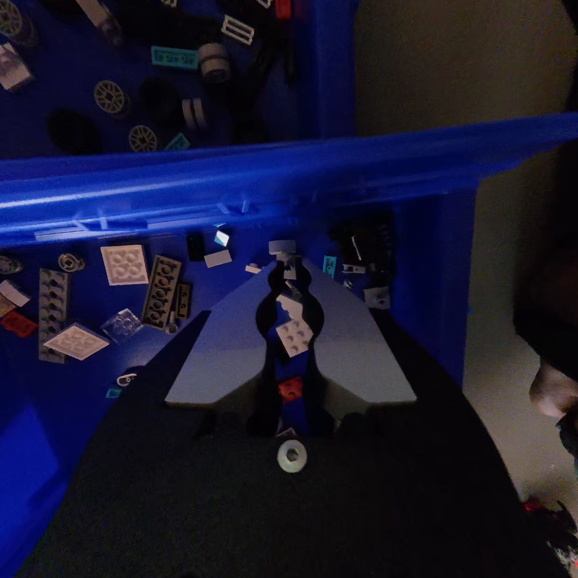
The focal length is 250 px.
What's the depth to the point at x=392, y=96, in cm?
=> About 14.5cm
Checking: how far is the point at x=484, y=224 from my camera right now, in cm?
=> About 16.3cm
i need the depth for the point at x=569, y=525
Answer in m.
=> About 0.198m
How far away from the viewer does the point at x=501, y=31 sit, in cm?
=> About 13.8cm
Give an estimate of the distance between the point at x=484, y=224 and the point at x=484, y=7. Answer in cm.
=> About 11.8cm
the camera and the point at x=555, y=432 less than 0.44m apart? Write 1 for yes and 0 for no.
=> 1
